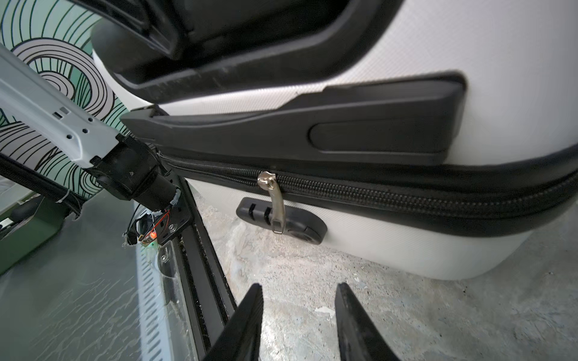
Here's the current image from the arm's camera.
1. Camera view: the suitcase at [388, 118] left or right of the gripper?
right
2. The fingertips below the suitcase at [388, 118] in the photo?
yes
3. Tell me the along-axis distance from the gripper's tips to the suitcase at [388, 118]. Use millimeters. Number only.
8
